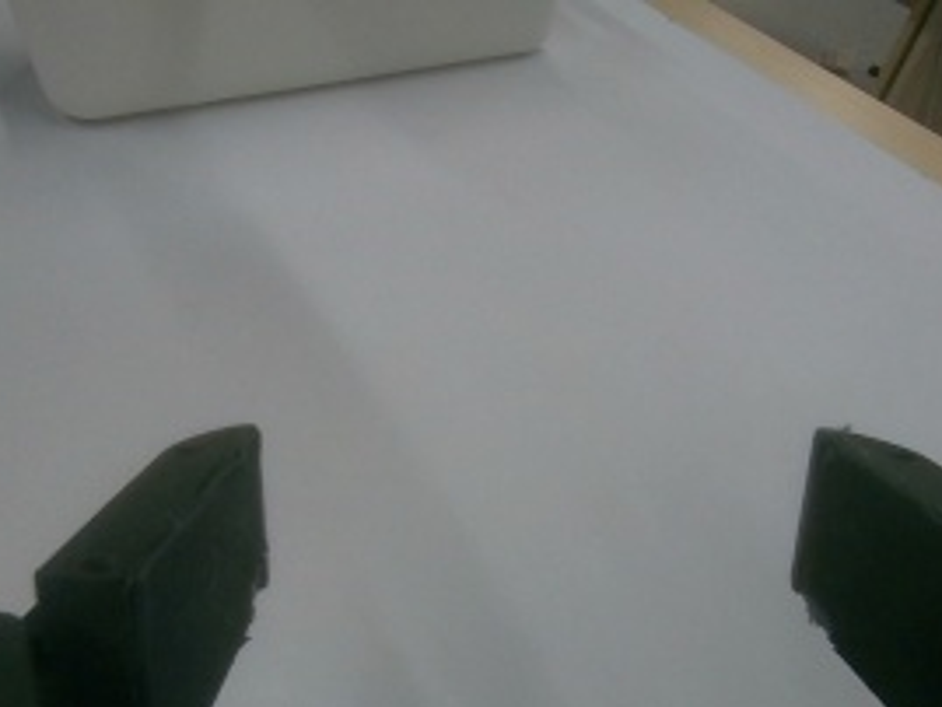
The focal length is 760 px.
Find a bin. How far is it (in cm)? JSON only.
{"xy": [281, 43], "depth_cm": 35.0}
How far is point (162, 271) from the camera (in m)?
0.280
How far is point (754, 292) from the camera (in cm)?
30.6
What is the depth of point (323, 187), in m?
0.326
